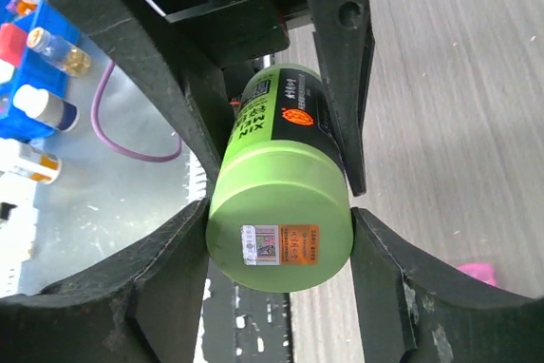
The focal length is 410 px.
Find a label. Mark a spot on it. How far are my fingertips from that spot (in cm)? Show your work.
Where the fingertips would meet: at (278, 213), depth ~ 14.9 cm
Label: at (277, 245), depth ~ 13.5 cm
Forward = object depth - fingertip depth = 13.5 - 14.9 = -1.4 cm
Right of the fingertips ~ 0.0 cm
Down from the fingertips ~ 0.9 cm
Distance = sqrt(forward**2 + right**2 + down**2) = sqrt((-1.4)**2 + 0.0**2 + 0.9**2) = 1.7 cm
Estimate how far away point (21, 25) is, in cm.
79.1
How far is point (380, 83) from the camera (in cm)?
46.9
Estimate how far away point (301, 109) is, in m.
0.163
